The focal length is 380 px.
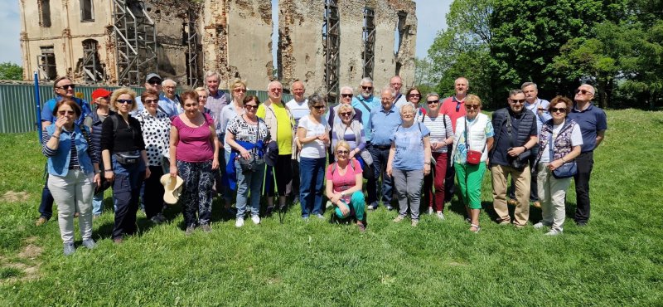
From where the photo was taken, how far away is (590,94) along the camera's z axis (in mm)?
5488

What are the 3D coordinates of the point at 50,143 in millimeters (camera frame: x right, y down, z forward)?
(-3035, -112, 4062)

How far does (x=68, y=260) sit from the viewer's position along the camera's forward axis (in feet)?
14.0

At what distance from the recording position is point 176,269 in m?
4.15

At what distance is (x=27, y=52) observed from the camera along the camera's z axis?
23312mm

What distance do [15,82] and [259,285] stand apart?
57.5ft

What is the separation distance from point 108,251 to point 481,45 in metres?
41.5

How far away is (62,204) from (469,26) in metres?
41.8

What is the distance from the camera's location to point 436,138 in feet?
19.5

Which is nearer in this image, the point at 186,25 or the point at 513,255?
the point at 513,255

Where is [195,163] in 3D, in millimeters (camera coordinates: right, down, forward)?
(-1837, 140, 5074)

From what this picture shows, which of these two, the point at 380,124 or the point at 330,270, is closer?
the point at 330,270

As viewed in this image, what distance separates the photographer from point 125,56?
20719 mm

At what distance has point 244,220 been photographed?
5.84 meters

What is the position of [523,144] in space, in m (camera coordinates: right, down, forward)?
(2.79, -0.13, 5.47)

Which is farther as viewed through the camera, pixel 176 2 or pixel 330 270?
pixel 176 2

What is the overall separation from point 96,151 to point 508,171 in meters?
5.73

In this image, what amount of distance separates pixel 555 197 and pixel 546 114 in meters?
1.87

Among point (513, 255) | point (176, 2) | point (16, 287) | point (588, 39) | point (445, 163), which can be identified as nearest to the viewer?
point (16, 287)

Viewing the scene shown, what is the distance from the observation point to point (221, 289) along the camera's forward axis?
381 centimetres

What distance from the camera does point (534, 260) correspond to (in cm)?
450

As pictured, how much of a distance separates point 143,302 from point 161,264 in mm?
727

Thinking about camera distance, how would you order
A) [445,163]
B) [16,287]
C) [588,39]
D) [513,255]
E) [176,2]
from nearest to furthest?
[16,287] < [513,255] < [445,163] < [176,2] < [588,39]
